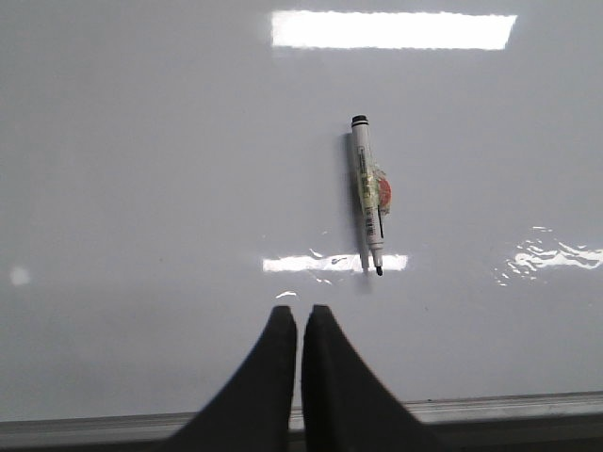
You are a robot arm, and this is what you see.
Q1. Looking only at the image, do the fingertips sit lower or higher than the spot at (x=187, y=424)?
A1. higher

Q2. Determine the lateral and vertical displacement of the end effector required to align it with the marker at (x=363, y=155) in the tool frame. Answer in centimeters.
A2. right by 5.6, then down by 2.5

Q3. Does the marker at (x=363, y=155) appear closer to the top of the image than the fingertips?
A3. yes

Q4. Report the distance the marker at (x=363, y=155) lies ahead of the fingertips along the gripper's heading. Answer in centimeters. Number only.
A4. 28.7

